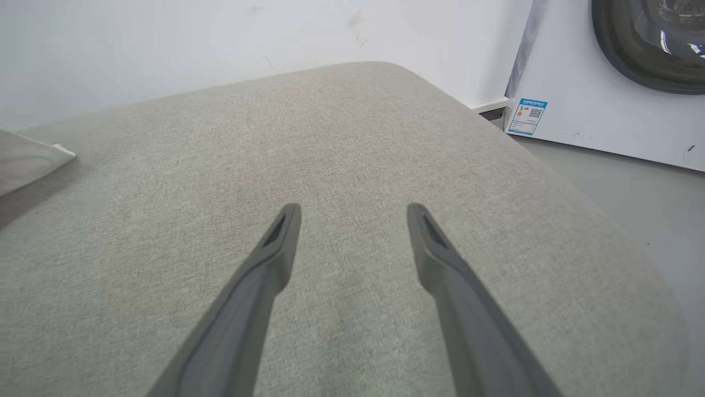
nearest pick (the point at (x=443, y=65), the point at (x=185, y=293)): the point at (x=185, y=293)
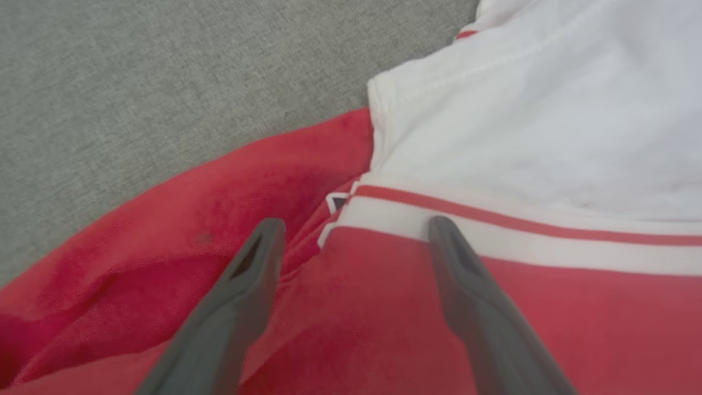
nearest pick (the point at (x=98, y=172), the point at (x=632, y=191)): the point at (x=632, y=191)
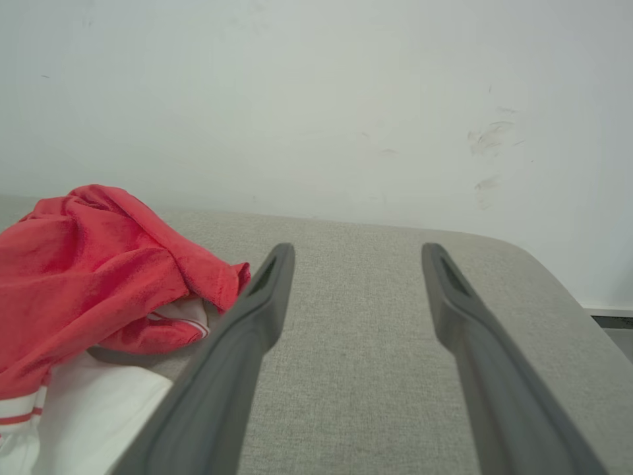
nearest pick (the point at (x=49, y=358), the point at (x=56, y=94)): the point at (x=49, y=358)
